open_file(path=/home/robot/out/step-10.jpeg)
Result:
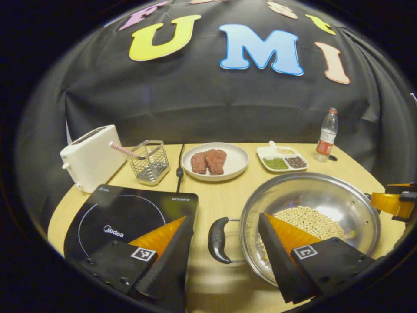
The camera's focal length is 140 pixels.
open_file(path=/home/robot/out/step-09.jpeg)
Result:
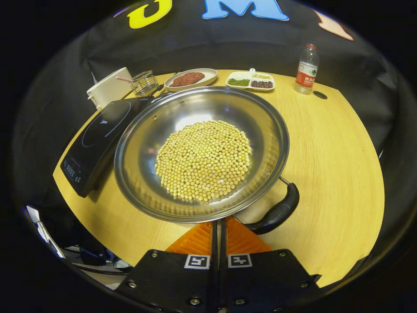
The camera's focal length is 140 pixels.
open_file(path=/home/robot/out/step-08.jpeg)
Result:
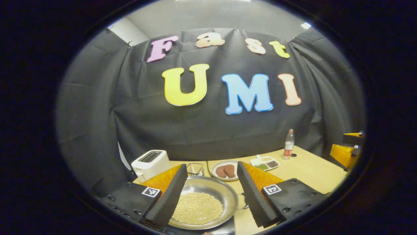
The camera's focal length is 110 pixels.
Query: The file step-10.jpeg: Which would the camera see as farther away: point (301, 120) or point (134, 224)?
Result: It's point (301, 120).
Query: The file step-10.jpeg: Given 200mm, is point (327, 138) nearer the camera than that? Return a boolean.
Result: False
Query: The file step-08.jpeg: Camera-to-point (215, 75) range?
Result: The camera is 682mm from point (215, 75).
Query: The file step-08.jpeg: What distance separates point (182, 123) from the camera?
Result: It's roughly 696mm from the lens.
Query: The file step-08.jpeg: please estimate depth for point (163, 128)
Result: I'd estimate 698mm.
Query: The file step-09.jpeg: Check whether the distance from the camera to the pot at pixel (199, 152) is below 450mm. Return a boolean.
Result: True
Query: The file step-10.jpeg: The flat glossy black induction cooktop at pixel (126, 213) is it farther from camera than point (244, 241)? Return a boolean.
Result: True
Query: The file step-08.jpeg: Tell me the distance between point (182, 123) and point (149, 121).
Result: I'd say 266mm.
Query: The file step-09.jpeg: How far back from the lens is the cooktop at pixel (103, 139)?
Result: The camera is 284mm from the cooktop at pixel (103, 139).
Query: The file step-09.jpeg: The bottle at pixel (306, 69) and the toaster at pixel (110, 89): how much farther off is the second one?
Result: My estimate is 179mm.
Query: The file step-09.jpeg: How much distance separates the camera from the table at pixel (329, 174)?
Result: It's about 194mm away.
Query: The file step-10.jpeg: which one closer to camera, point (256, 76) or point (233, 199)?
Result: Point (233, 199), it seems.
